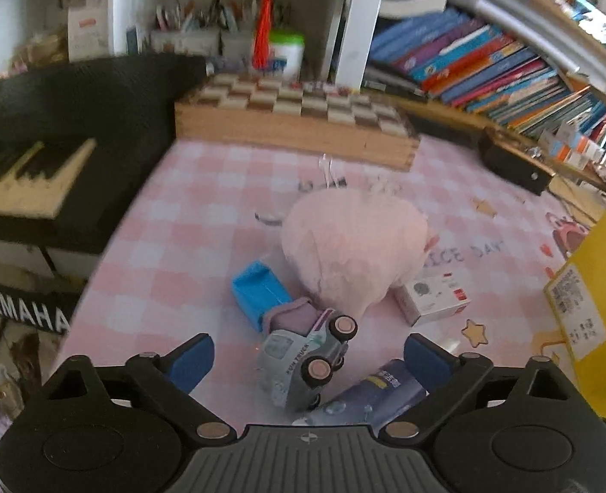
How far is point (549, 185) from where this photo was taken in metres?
0.469

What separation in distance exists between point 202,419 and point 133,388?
28 millimetres

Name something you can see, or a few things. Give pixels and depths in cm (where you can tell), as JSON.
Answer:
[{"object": "blue block", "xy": [259, 293], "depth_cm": 18.2}, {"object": "black keyboard", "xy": [31, 168]}, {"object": "black case", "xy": [512, 164], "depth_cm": 41.2}, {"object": "wooden chessboard case", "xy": [293, 117], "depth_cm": 32.9}, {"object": "dark blue spray bottle", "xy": [379, 396], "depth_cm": 14.5}, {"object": "small white box", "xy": [433, 295], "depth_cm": 22.0}]

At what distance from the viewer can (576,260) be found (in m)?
0.227

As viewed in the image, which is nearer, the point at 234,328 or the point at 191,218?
the point at 234,328

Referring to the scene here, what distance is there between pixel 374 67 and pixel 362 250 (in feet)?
1.364

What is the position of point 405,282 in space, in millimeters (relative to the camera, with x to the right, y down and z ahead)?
(73, 26, 221)

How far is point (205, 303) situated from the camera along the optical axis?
20.5 centimetres

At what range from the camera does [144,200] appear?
267 millimetres

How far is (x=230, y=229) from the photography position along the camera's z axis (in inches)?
10.10

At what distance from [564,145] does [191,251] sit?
0.718 m

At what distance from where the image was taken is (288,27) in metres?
0.549

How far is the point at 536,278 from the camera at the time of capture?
27.8 cm

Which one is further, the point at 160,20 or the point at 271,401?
the point at 160,20

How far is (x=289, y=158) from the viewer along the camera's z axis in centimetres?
34.6

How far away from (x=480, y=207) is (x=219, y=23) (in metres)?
0.561

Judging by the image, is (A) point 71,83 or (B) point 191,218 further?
(A) point 71,83

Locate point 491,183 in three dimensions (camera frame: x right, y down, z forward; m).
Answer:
(0.276, -0.096, 0.410)
